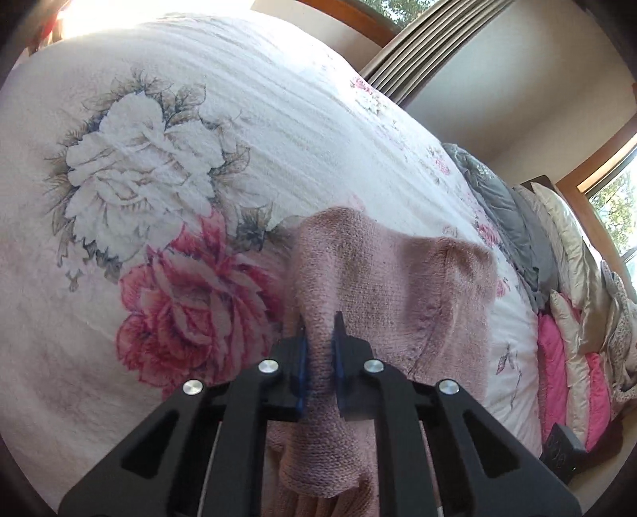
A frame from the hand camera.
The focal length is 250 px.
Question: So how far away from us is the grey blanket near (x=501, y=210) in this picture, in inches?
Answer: 31.0 inches.

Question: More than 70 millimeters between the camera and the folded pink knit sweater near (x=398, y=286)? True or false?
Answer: true

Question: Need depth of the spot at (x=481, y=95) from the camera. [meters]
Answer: Estimated at 1.103 meters.

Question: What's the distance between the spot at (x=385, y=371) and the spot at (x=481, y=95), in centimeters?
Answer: Looks like 189.9 centimeters.

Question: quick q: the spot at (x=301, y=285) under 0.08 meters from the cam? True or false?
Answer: false

